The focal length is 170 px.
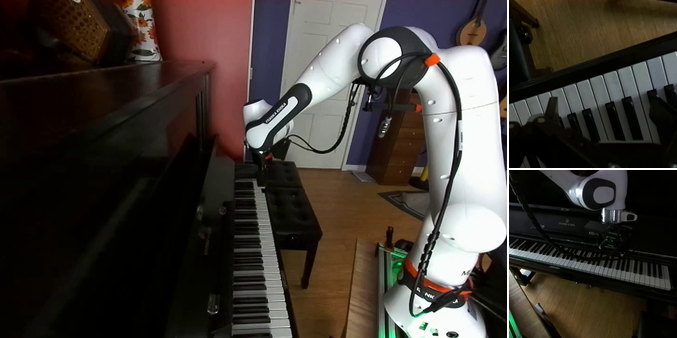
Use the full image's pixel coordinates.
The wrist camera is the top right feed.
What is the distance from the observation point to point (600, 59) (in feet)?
1.034

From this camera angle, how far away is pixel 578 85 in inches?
11.38

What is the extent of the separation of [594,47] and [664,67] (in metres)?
0.766

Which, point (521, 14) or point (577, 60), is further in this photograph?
point (577, 60)

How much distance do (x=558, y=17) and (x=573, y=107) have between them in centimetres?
85.2

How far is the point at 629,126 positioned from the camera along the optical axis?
0.991 ft

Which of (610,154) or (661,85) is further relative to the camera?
(661,85)

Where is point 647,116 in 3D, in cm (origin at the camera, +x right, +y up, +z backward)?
(8.9, -5.4, -30.0)

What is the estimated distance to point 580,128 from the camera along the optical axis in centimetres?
30.1

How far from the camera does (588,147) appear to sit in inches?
3.28

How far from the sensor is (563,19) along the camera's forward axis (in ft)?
3.296

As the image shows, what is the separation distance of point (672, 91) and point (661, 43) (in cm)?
8.0

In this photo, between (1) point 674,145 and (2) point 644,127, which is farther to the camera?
(2) point 644,127

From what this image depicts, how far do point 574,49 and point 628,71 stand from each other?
779 mm

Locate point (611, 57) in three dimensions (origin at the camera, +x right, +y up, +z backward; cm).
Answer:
(3.2, 4.6, -30.4)

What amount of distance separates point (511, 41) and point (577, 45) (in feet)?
1.651

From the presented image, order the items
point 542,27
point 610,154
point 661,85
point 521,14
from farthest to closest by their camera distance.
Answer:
point 542,27 → point 521,14 → point 661,85 → point 610,154

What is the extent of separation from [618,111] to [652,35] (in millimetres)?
839

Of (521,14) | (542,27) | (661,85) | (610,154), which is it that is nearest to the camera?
(610,154)

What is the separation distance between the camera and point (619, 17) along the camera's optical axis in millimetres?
1005

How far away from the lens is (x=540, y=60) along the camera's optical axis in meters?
1.033

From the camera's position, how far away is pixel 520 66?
0.571 metres

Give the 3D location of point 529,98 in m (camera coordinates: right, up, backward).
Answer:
(-0.112, -0.027, -0.291)
